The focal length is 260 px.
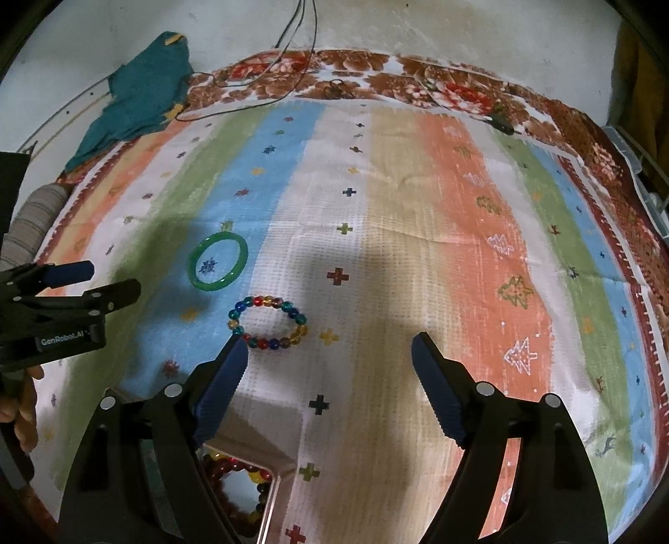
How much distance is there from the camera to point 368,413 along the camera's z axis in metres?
0.173

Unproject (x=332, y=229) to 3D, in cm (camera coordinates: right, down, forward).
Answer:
(-0.2, -4.6, 27.1)

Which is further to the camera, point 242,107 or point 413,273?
point 242,107

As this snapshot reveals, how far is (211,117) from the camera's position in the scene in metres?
0.488

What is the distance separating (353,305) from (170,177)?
1.244 feet

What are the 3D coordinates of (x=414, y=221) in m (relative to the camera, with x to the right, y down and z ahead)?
(0.091, -0.058, 0.276)

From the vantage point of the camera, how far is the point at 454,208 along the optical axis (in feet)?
0.951

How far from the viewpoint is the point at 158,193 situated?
13.08 inches

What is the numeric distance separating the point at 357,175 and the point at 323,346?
9.06 inches

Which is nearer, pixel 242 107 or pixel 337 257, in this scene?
pixel 337 257

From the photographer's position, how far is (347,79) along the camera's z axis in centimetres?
55.6

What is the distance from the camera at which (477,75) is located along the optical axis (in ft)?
1.757

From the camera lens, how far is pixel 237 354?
0.323 ft

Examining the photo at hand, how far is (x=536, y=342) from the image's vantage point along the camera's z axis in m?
0.195

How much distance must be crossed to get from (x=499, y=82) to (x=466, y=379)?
3.135 feet

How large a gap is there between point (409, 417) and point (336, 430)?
0.184 feet

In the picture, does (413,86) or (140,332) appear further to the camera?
(413,86)
